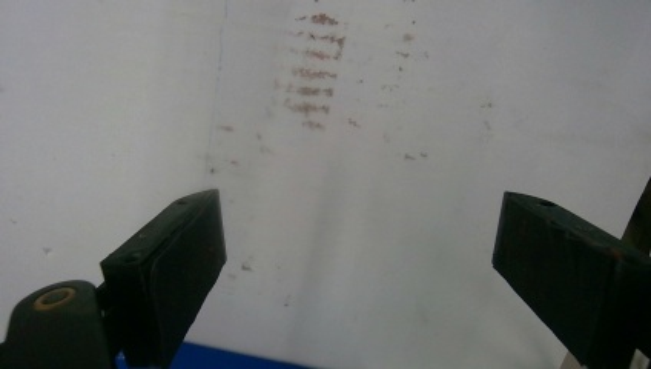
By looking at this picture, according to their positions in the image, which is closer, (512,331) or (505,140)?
(505,140)

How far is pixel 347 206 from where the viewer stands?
23.6 centimetres

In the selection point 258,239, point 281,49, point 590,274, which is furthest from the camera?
point 258,239

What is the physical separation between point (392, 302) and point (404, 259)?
0.04 meters

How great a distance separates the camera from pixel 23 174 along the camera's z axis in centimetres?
24.2

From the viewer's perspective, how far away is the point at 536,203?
8.5 centimetres

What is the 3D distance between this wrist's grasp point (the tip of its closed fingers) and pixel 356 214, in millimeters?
126

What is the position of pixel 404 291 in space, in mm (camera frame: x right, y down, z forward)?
(60, 80, 248)

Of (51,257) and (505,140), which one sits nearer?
(505,140)

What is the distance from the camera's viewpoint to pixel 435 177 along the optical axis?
228 millimetres

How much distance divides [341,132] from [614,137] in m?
0.18

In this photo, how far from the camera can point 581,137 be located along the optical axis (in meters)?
0.22

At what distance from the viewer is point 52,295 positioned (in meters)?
0.06

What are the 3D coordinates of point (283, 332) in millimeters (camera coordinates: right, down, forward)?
(-32, 117, 261)

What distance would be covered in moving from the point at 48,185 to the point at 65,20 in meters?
0.12

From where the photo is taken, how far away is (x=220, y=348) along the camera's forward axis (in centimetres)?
26.7

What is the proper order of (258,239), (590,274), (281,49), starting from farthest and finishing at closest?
(258,239) > (281,49) > (590,274)

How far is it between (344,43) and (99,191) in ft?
0.67

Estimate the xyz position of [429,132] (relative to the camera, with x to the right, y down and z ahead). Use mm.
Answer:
(70, -34, 222)

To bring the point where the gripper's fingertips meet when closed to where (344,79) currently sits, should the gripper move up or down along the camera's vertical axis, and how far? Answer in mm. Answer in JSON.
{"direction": "up", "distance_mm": 75}

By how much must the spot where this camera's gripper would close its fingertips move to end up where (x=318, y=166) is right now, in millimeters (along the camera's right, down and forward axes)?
(-14, -19, 118)

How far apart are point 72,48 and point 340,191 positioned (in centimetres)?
20.4

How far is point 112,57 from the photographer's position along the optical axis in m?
0.22

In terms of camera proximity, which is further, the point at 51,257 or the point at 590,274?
the point at 51,257

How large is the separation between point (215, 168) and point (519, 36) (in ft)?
0.71

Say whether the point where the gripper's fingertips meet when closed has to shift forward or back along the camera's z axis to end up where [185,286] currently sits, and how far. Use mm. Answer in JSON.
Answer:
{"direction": "back", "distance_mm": 38}

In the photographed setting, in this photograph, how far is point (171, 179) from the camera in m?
0.24
